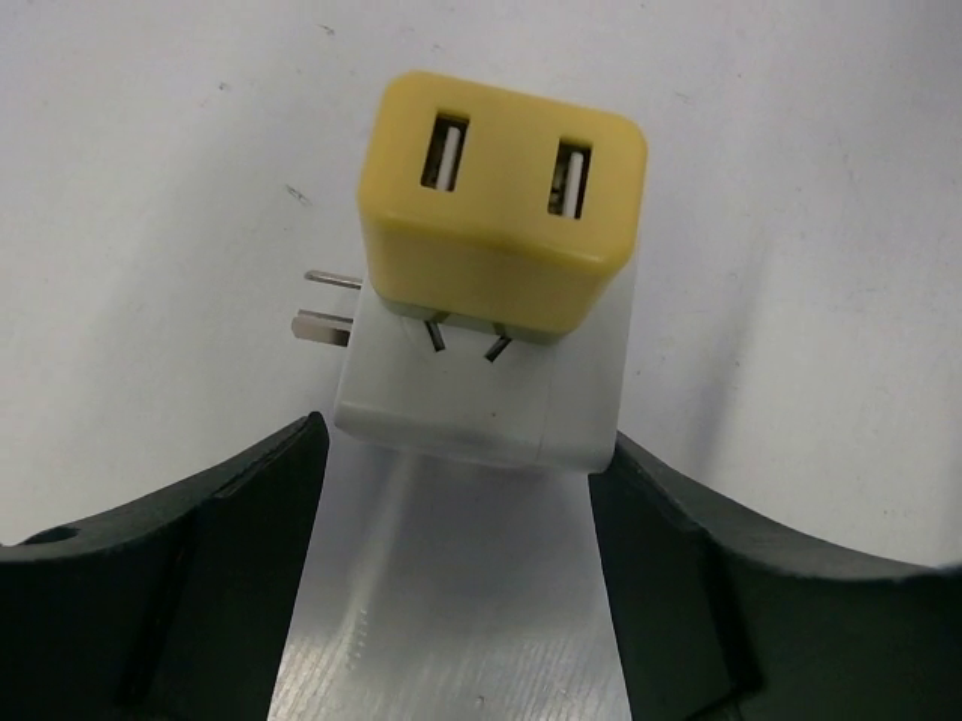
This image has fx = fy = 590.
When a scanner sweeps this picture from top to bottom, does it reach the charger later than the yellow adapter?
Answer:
Yes.
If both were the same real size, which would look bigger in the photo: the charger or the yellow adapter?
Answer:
The yellow adapter.
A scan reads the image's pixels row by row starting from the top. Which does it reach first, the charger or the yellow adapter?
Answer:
The yellow adapter.
